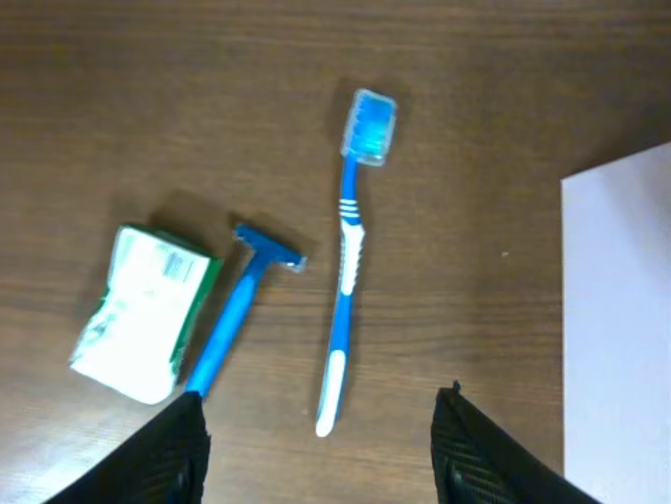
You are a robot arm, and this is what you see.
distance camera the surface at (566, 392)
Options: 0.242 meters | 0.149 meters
0.242 meters
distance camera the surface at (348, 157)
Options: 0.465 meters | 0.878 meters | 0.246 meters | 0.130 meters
0.246 meters
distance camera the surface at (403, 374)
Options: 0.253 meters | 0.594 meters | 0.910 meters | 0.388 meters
0.253 meters
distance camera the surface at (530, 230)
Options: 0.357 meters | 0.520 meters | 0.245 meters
0.245 meters
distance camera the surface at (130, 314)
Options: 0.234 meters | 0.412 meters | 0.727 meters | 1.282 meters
0.234 meters
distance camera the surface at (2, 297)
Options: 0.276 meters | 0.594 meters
0.276 meters
